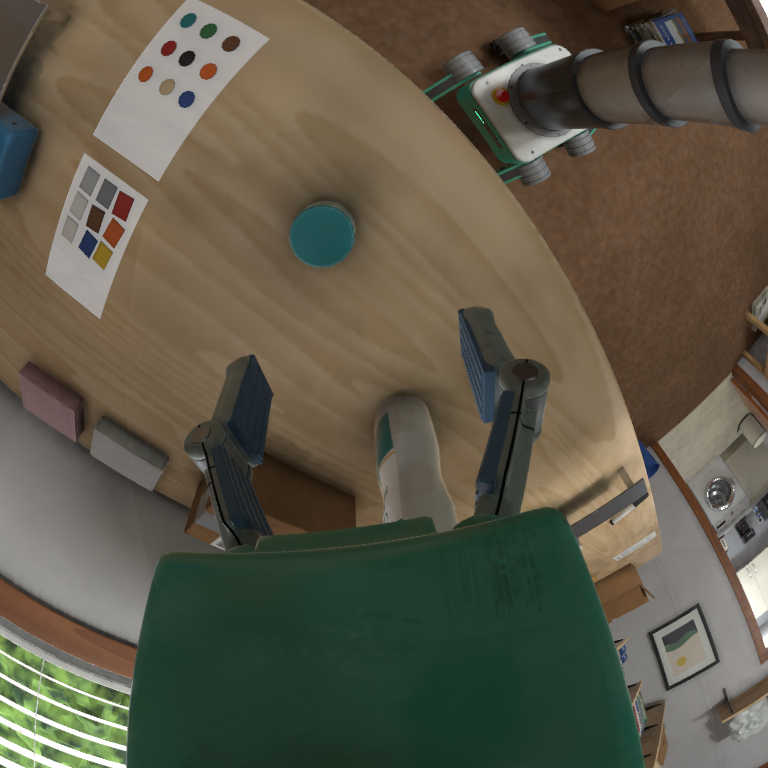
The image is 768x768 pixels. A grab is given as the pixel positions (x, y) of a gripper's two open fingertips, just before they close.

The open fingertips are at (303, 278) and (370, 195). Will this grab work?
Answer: Yes

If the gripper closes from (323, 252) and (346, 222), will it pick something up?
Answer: No

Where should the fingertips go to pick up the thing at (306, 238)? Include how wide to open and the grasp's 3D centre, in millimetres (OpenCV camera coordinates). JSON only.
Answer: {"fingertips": [[285, 213], [364, 246]], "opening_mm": 71, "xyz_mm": [-47, -123, 241]}

